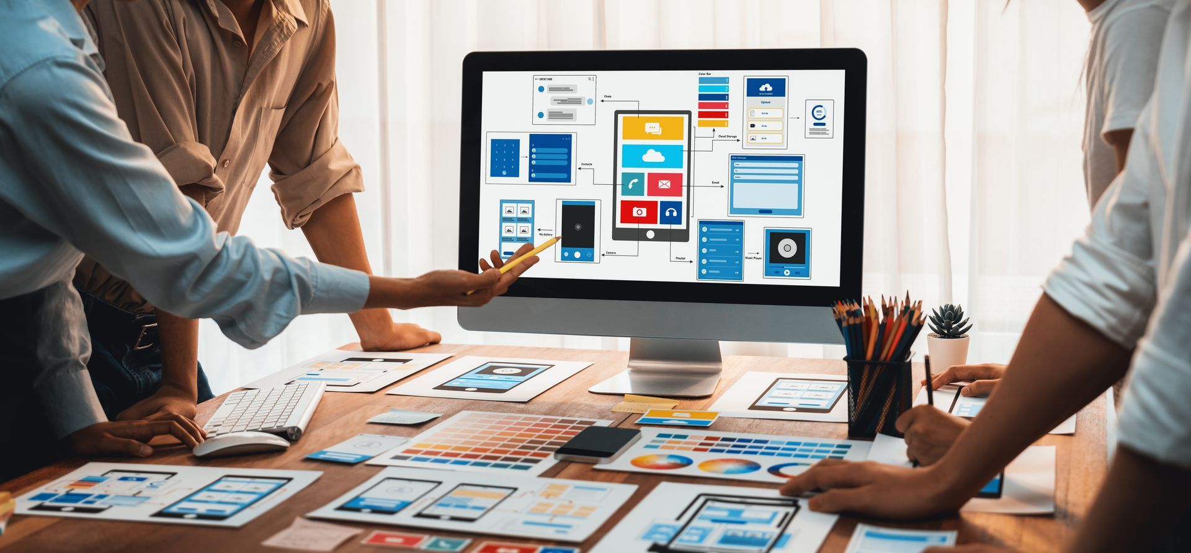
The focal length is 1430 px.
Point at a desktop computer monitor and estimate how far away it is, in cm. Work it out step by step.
Position in the image: (666, 199)
Endpoints: (462, 188), (863, 209)
Size in pixels = sqrt((863 - 462)**2 + (209 - 188)**2) = 402 px
Actual size ~ 55.7 cm
Depth = focal length * actual size / size in pixels = 1430 * 55.7 / 402 = 198.1 cm
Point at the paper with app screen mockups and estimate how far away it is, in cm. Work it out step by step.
Position in the image: (480, 504)
Endpoints: (309, 514), (618, 507)
Size in pixels = sqrt((618 - 309)**2 + (514 - 507)**2) = 309 px
Actual size ~ 32.9 cm
Depth = focal length * actual size / size in pixels = 1430 * 32.9 / 309 = 152.3 cm
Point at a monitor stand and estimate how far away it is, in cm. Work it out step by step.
Position in the image: (667, 369)
Endpoints: (588, 389), (722, 361)
Size in pixels = sqrt((722 - 588)**2 + (389 - 361)**2) = 137 px
Actual size ~ 19.9 cm
Depth = focal length * actual size / size in pixels = 1430 * 19.9 / 137 = 207.7 cm
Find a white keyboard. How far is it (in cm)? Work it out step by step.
Position in the image: (268, 410)
Endpoints: (203, 427), (322, 397)
Size in pixels = sqrt((322 - 203)**2 + (427 - 397)**2) = 123 px
Actual size ~ 16.0 cm
Depth = focal length * actual size / size in pixels = 1430 * 16.0 / 123 = 186.0 cm
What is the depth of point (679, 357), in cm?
209.9
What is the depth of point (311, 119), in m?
2.346
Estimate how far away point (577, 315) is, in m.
2.022
